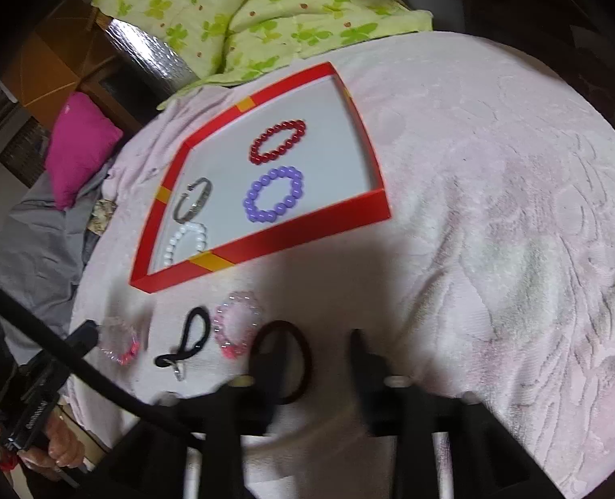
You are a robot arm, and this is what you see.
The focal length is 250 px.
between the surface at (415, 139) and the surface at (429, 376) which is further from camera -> the surface at (415, 139)
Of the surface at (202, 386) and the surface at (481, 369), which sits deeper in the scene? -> the surface at (202, 386)
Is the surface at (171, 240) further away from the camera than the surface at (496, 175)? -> yes
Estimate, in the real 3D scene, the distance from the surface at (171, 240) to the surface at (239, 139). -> around 15.6 cm
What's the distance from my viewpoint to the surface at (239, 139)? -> around 29.7 cm
